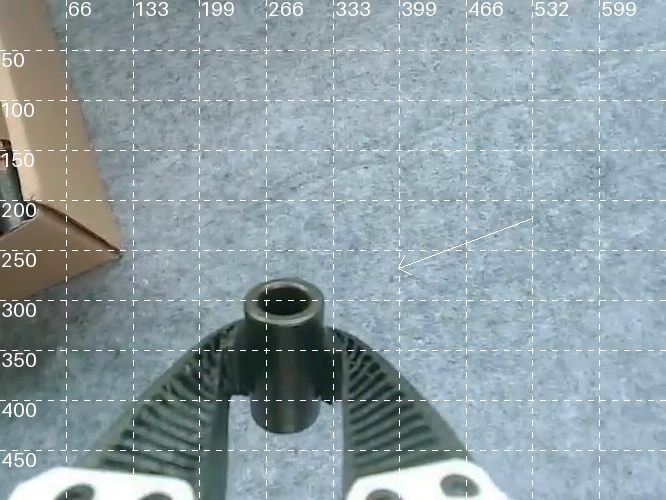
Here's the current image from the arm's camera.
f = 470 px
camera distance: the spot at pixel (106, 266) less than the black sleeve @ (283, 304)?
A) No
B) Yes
A

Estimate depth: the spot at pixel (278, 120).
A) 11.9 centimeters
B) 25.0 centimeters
B

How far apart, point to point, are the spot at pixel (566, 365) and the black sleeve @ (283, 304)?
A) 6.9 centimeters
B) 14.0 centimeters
B

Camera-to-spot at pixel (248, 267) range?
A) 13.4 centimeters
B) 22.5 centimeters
B

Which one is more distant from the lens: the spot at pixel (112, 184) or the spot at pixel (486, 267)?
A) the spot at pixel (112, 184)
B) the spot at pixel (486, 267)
A

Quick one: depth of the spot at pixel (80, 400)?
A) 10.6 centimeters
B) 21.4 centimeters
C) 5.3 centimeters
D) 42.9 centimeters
B

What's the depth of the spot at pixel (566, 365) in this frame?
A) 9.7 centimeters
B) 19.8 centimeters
B

